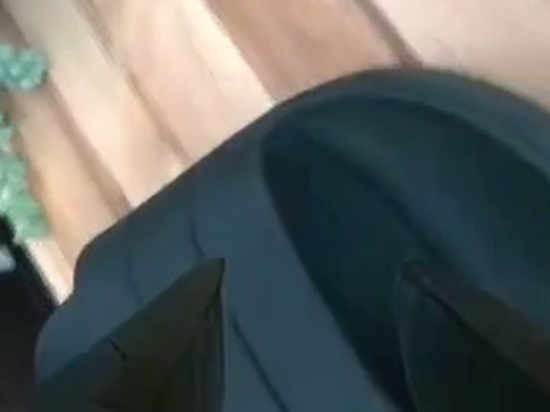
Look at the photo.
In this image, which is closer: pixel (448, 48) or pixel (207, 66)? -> pixel (448, 48)
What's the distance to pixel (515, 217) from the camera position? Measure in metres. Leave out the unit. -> 0.132
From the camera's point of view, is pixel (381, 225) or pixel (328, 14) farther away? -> pixel (328, 14)
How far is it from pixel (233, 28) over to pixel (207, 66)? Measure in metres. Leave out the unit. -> 0.018
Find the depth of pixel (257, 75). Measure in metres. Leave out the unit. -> 0.195
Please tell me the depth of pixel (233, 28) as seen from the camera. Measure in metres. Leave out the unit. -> 0.194
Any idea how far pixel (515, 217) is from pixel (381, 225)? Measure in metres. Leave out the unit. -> 0.029
